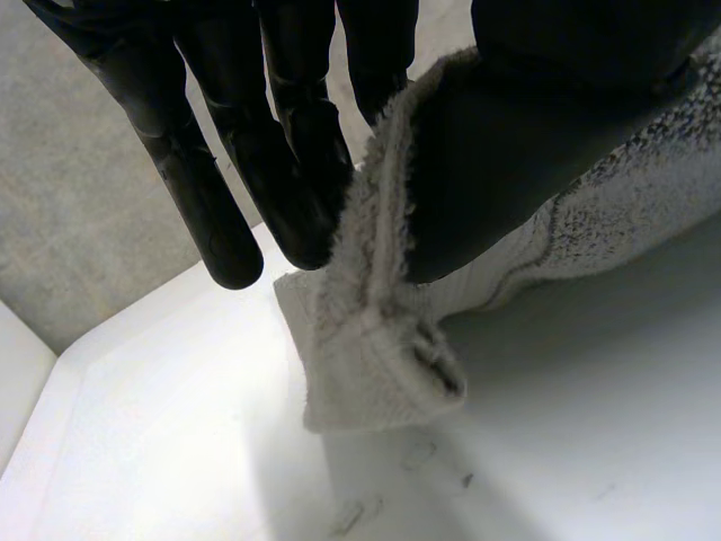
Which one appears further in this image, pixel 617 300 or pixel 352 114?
pixel 352 114

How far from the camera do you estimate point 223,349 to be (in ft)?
1.262

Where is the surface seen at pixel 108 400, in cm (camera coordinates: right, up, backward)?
(-23.8, -11.9, -41.3)

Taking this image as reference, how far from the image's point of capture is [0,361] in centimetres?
51.1

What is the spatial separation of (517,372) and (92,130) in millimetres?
628

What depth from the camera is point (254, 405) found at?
11.70 inches

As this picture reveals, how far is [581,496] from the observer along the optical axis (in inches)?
6.25

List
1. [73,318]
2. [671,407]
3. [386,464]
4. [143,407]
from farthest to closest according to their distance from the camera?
1. [73,318]
2. [143,407]
3. [386,464]
4. [671,407]

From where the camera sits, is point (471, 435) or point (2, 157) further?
point (2, 157)

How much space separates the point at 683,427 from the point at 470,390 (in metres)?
0.087

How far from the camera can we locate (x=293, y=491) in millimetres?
221

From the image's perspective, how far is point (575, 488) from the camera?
0.162 metres

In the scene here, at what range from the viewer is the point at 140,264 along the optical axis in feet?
2.170

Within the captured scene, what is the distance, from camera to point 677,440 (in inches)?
6.28

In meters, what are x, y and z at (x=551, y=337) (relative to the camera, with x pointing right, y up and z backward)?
(0.097, -0.032, -0.225)

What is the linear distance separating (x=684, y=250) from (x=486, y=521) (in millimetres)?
176

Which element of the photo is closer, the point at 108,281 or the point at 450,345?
the point at 450,345

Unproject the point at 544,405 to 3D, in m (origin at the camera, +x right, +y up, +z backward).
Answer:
(0.081, -0.058, -0.195)

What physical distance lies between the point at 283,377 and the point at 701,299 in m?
0.244

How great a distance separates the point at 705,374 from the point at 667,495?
0.181 ft

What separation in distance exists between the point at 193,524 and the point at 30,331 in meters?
0.528

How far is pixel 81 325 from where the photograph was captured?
650mm

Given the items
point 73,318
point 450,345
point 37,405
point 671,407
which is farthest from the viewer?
point 73,318
